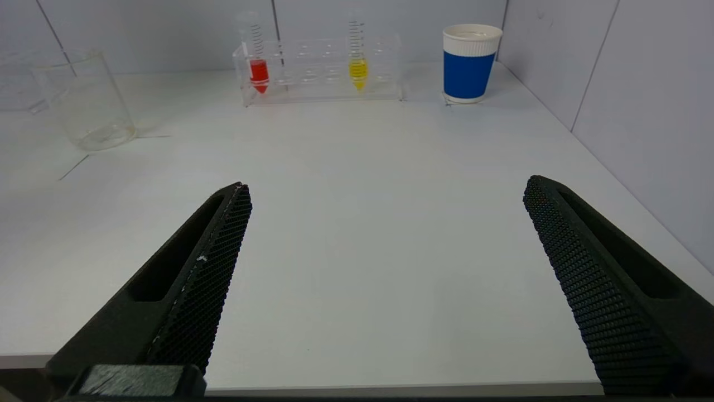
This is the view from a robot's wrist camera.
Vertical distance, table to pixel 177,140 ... 0 cm
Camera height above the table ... 21 cm
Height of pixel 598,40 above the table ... 10 cm
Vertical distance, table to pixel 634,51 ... 11 cm
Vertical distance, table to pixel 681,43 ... 13 cm
